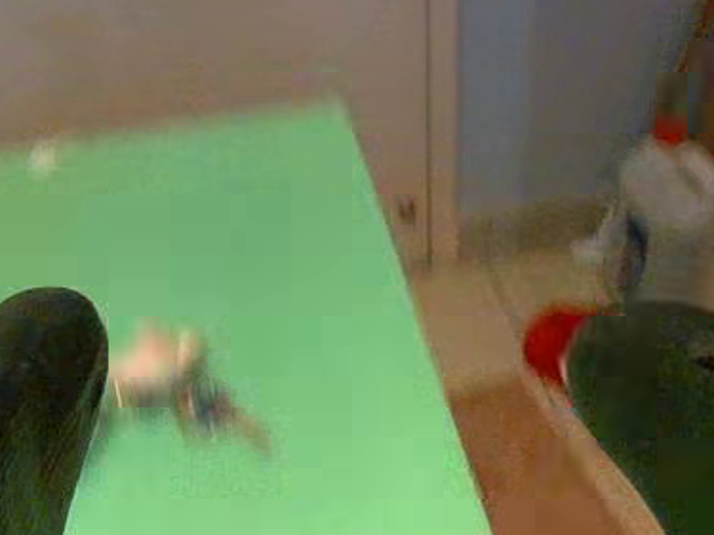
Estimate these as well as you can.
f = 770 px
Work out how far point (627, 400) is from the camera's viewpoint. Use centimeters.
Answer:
9.3 cm
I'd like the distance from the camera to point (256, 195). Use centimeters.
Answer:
51.6 cm
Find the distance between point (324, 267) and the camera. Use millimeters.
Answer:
449 mm
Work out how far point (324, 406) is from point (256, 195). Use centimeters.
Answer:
19.8 cm
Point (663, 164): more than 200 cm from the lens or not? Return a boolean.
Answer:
False
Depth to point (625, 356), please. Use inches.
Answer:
3.7 in
